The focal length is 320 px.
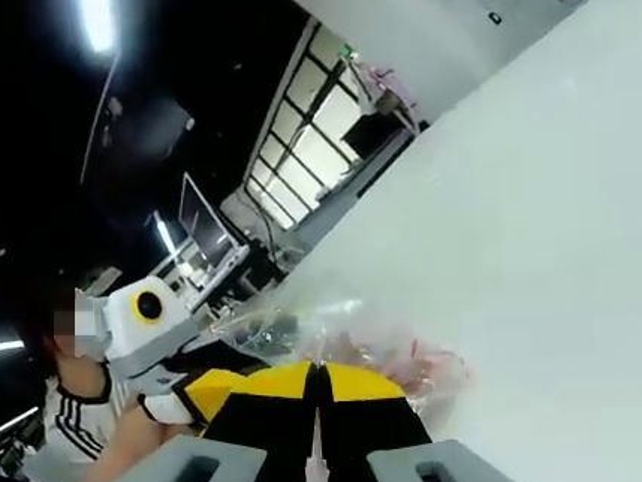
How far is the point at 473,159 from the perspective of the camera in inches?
14.98

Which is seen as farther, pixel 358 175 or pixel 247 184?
pixel 247 184

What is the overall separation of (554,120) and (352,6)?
2.717 metres

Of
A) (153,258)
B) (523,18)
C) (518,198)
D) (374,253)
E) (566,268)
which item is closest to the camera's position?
(566,268)

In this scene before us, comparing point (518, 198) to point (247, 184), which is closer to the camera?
point (518, 198)

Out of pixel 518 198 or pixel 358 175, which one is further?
pixel 358 175

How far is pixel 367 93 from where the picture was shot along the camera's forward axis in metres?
2.426

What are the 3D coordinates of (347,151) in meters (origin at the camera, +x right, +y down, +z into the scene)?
(0.391, -1.261, 4.362)

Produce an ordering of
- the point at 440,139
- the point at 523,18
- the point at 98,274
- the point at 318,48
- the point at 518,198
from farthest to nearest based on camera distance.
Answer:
the point at 98,274, the point at 318,48, the point at 523,18, the point at 440,139, the point at 518,198

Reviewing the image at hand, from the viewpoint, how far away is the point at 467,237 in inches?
9.33

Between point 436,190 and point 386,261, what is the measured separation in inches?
5.61

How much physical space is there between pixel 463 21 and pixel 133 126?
8.301 ft

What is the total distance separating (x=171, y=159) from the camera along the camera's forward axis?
28.27 inches

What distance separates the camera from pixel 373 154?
254.2 cm

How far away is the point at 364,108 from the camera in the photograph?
2.513 m

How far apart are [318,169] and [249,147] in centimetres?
124.1

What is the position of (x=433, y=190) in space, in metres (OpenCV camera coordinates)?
(0.158, -0.068, 0.421)

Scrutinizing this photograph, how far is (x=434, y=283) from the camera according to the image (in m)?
0.225

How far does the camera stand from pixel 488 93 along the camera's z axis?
67.0 cm

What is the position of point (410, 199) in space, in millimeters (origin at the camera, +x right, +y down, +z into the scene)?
(144, -64, 490)

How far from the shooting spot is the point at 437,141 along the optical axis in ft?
2.390

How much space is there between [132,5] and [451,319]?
2552mm

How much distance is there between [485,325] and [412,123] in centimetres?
276.0
